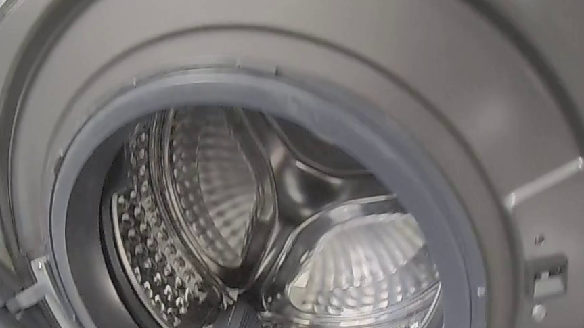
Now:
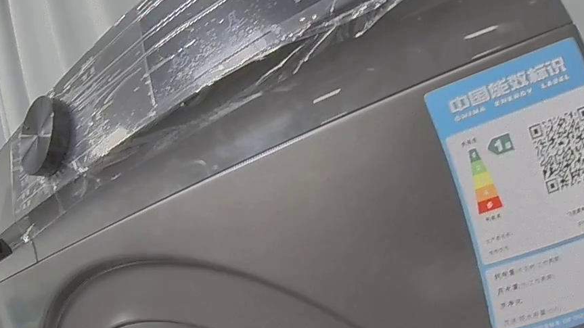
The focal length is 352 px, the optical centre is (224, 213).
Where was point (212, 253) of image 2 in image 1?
out of view
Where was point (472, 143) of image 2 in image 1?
out of view
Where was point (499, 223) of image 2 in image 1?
out of view
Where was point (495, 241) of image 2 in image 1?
out of view
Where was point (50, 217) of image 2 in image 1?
out of view
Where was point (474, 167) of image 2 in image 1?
out of view
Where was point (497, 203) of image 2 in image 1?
out of view
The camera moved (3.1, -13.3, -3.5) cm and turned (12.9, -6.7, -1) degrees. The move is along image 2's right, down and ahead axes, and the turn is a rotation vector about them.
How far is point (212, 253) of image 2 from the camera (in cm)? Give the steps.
Match in image 1: out of view, so can't triangulate
Estimated depth ≈ 19.4 cm
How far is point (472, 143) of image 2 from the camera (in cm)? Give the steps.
Match in image 1: out of view, so can't triangulate
Estimated depth ≈ 11.9 cm
